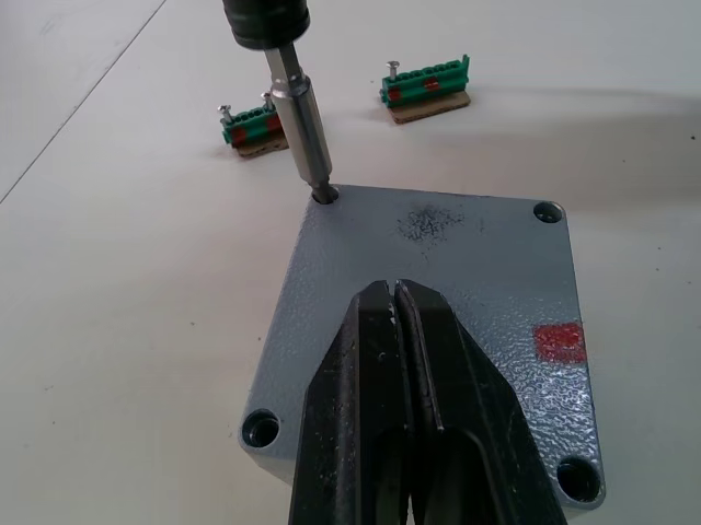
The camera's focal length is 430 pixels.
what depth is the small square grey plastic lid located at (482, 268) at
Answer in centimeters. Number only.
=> 11.2
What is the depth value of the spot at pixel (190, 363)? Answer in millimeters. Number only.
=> 166
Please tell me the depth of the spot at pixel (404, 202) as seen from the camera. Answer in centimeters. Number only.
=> 12.6
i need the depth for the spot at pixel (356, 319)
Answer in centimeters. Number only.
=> 8.1
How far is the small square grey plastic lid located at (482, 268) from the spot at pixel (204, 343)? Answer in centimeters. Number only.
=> 11.3
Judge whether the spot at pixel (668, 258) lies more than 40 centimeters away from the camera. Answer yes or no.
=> No
